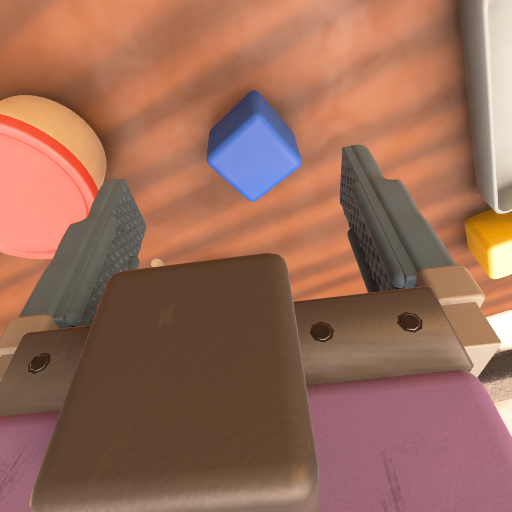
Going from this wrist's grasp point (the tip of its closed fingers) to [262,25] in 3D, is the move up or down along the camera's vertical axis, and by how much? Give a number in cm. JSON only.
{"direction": "up", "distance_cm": 9.9}

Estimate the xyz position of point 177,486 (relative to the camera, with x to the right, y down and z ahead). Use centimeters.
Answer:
(-0.8, 2.4, 3.4)

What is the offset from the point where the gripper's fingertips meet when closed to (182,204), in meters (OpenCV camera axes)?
(-0.050, -0.011, 0.116)

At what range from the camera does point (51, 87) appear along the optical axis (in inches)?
8.12

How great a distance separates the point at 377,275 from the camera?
115 mm

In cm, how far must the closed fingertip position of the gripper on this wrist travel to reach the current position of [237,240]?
14.7

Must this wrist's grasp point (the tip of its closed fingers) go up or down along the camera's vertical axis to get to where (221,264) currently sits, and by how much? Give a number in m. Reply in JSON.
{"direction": "down", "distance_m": 0.032}

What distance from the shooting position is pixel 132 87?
0.684ft

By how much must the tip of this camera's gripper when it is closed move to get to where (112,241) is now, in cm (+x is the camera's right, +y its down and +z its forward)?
(-4.6, 2.5, -2.6)

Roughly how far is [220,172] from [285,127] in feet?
0.173

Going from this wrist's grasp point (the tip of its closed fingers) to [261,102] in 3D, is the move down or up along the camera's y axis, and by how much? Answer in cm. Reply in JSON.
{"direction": "up", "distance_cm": 6.0}

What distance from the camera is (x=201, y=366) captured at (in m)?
0.043

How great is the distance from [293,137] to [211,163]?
2.31 inches

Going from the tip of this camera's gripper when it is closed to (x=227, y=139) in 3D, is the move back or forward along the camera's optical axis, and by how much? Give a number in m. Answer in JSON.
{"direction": "forward", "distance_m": 0.037}

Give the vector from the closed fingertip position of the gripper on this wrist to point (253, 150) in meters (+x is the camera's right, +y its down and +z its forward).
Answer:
(0.007, -0.030, 0.039)

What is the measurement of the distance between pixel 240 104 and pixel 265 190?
5.5cm

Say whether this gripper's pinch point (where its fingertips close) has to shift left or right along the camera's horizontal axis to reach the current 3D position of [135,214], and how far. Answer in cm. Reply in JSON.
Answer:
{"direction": "left", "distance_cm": 4.6}

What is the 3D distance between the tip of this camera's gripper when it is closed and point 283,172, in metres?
0.060

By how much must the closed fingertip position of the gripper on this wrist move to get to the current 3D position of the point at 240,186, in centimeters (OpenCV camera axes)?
(-0.1, -1.3, 5.6)

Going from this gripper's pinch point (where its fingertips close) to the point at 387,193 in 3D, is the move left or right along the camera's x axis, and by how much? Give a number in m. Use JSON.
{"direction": "right", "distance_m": 0.053}
